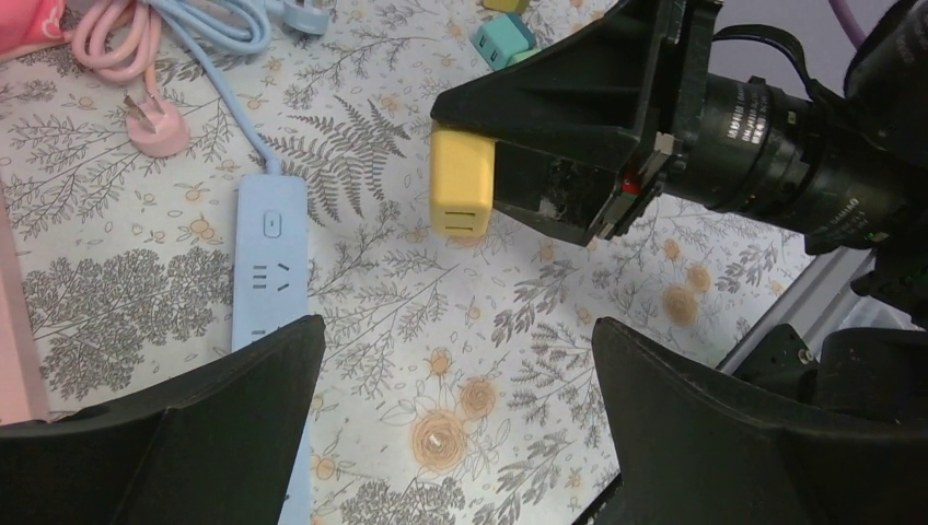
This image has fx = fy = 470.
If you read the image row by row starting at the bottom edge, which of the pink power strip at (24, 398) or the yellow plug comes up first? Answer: The pink power strip
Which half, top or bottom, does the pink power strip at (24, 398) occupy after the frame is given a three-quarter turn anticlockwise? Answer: Top
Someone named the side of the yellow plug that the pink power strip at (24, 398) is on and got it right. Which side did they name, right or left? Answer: Left
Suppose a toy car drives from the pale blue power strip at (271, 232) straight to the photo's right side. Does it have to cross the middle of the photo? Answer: Yes
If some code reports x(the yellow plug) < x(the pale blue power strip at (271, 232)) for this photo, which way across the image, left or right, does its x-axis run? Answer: Left
